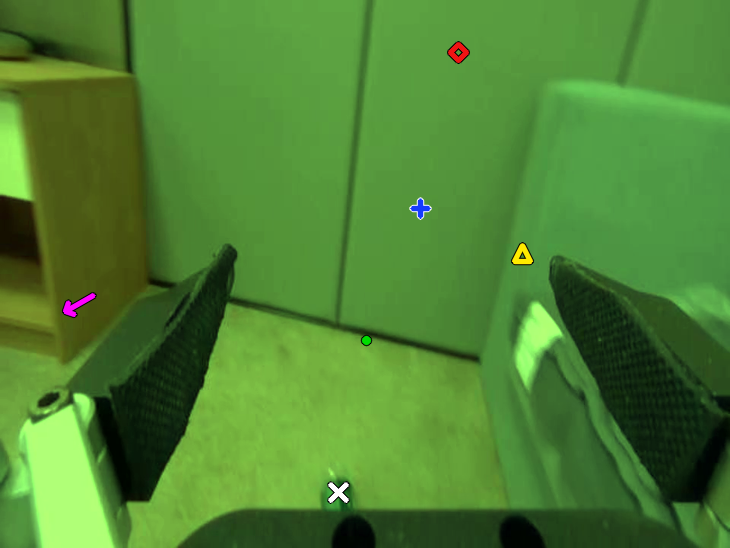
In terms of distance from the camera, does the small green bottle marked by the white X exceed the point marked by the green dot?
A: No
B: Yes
A

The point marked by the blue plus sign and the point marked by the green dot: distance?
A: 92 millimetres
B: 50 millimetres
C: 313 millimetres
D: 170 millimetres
C

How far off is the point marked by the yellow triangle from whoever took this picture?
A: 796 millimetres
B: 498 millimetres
A

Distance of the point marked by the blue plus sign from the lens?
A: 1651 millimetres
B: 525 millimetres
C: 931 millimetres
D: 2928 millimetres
C

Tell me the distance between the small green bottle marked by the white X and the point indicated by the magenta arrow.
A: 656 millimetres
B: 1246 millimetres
A

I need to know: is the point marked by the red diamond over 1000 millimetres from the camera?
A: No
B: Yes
A

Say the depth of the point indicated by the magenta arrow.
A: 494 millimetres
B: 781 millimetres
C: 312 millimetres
B

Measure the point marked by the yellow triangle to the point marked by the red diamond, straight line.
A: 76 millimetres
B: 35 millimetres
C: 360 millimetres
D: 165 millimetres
C

